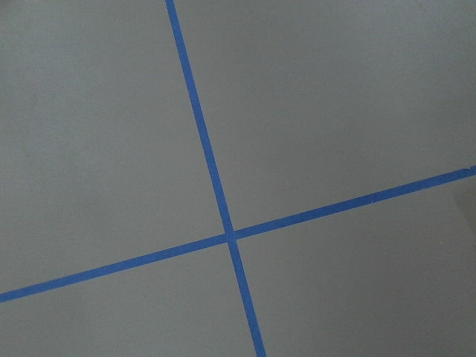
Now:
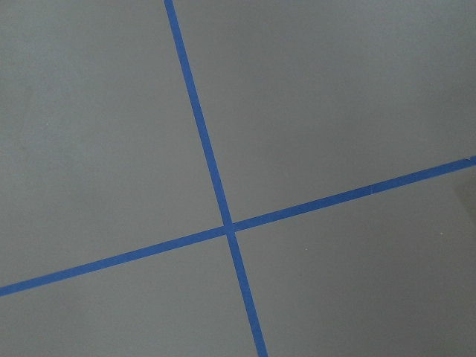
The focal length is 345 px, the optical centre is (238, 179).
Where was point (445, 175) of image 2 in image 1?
[446, 185]
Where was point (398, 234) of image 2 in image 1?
[398, 243]
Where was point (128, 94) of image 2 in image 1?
[131, 102]
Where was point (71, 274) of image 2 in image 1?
[73, 279]
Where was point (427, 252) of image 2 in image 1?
[427, 261]
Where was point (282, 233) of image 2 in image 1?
[283, 241]
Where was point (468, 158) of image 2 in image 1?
[469, 167]
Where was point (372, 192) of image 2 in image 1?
[372, 200]
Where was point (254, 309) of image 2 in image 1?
[255, 316]
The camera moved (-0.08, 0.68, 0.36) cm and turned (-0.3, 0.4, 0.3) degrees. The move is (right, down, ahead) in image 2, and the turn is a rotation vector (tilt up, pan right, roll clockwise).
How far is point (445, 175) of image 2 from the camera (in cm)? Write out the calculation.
Same point in image 1: (446, 185)
Lens distortion: small
Corrected for the turn = (446, 185) rotated by (0.3, -0.4, -0.3) degrees = (443, 182)
Disparity in y = 182 - 175 = 7 px, too small to triangulate
Depth by eye ≈ 37.2 cm
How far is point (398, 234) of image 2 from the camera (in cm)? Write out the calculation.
Same point in image 1: (398, 243)
Lens distortion: small
Corrected for the turn = (398, 243) rotated by (0.3, -0.4, -0.3) degrees = (395, 240)
Disparity in y = 240 - 234 = 6 px, too small to triangulate
Depth by eye ≈ 37.0 cm
